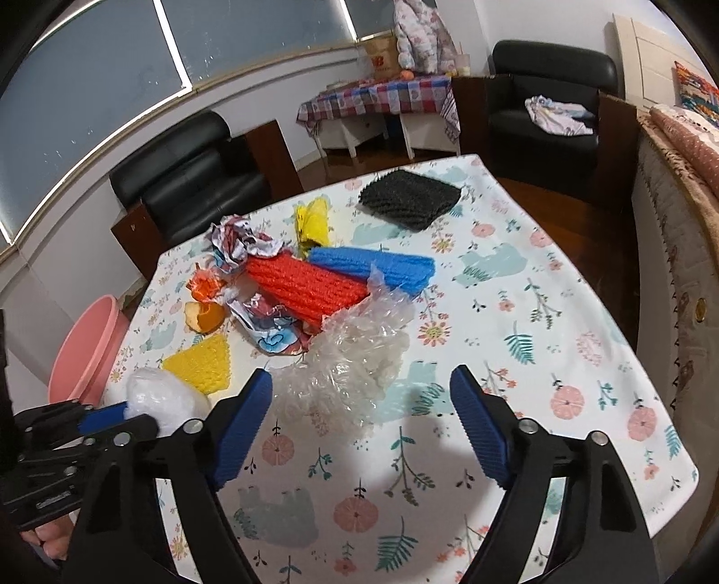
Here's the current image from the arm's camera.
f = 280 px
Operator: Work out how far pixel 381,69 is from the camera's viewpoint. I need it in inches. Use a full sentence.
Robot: Relative to the camera, pixel 381,69 sits at a depth of 57.1 inches.
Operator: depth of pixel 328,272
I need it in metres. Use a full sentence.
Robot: The distance from the camera to pixel 328,272 is 0.205 metres.
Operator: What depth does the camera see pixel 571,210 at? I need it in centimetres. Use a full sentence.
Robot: The estimated depth of pixel 571,210 from the camera is 90.2 centimetres.
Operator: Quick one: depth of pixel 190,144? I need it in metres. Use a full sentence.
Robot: In camera coordinates, pixel 190,144 has a depth of 1.237 metres.
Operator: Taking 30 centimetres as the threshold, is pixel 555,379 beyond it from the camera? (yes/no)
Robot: No.
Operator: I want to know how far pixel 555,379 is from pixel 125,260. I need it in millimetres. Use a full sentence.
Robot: Measured in 3D, the distance from pixel 555,379 to pixel 125,260 is 2130 millimetres.
